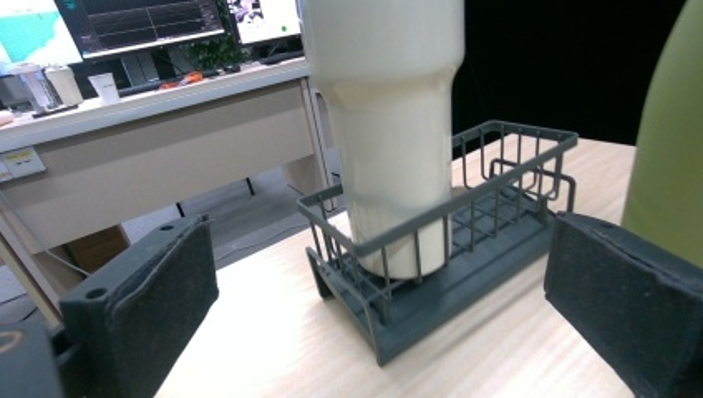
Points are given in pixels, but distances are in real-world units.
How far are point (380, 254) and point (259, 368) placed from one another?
129 mm

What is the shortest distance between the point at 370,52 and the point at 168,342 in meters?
0.160

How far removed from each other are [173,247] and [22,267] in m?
1.644

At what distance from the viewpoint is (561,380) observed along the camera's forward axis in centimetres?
22.6

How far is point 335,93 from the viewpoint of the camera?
0.207 meters

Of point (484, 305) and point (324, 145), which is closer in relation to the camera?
point (484, 305)

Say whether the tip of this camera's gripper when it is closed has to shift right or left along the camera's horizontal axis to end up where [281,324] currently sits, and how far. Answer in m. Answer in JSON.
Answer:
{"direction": "left", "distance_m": 0.071}

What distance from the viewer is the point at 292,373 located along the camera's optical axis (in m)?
0.264

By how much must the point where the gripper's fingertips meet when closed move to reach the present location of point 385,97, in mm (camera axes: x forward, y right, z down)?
(85, 9, -64)

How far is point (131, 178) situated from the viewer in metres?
1.322

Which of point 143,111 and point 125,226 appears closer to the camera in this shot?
point 143,111

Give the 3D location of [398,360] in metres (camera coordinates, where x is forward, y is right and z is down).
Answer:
(0.259, 0.034, 0.117)

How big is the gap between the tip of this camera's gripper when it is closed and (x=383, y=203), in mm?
122

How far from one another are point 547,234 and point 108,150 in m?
1.402

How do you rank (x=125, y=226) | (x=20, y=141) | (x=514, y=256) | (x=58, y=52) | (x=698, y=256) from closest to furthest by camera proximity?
1. (x=698, y=256)
2. (x=514, y=256)
3. (x=20, y=141)
4. (x=125, y=226)
5. (x=58, y=52)

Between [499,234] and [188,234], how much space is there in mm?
311

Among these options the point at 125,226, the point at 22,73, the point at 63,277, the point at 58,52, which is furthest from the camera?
the point at 58,52

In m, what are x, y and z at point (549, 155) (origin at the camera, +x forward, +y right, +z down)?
(0.289, 0.160, -0.036)

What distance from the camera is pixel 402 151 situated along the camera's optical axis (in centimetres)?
21.8

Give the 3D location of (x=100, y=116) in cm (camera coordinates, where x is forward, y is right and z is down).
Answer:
(119.9, -84.4, -27.7)

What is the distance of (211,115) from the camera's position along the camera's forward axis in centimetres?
139.6

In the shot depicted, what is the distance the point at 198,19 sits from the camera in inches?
63.58

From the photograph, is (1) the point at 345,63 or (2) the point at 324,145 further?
(2) the point at 324,145

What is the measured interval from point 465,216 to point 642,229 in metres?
0.137

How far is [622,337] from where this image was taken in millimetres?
69

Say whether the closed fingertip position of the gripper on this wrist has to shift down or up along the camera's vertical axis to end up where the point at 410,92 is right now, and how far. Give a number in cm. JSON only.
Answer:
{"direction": "up", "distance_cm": 6.7}

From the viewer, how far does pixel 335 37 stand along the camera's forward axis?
186 millimetres
